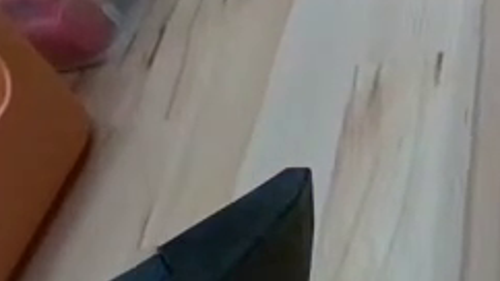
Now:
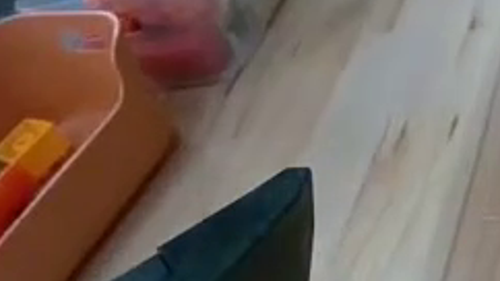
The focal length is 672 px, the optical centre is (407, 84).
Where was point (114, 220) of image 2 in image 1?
[32, 239]
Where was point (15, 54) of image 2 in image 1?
out of view
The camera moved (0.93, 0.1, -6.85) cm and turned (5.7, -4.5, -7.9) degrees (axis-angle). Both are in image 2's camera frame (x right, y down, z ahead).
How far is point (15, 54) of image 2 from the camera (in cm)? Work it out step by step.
Match in image 1: out of view, so can't triangulate
Depth by eye ≈ 41.9 cm
